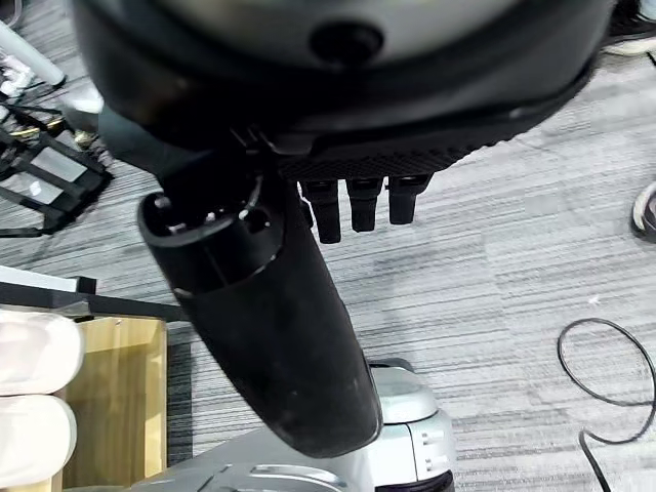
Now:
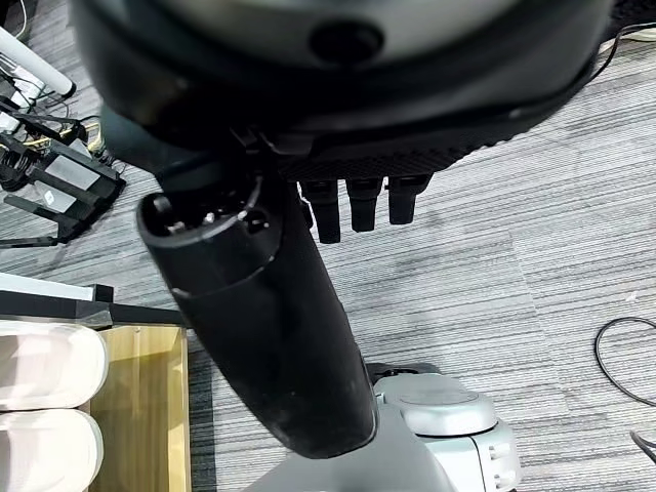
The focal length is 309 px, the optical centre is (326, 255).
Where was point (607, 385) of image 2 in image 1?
[567, 383]
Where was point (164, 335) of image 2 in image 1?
[144, 328]
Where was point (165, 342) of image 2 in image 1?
[145, 335]
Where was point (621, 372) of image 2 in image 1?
[582, 370]
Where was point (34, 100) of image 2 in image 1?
[23, 90]
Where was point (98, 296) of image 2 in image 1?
[81, 288]
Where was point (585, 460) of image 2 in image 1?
[545, 453]
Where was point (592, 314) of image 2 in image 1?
[556, 314]
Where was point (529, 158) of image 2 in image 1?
[505, 164]
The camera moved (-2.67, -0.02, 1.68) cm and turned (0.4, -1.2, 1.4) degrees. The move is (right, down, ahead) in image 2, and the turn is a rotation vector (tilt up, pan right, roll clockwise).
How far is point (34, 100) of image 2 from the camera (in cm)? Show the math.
Match in image 1: (23, 90)
Lens distortion: small
Without the rotation = (23, 90) rotated by (-0.4, 1.2, -1.4) degrees = (33, 103)
Disparity in y = 103 - 100 = 3 px, too small to triangulate
Depth by eye ≈ 92.6 cm
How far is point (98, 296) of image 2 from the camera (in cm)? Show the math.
Match in image 1: (81, 288)
Lens distortion: small
Without the rotation = (81, 288) rotated by (-0.4, 1.2, -1.4) degrees = (92, 295)
Disparity in x = 92 - 98 = -6 px, too small to triangulate
Depth by eye ≈ 75.3 cm
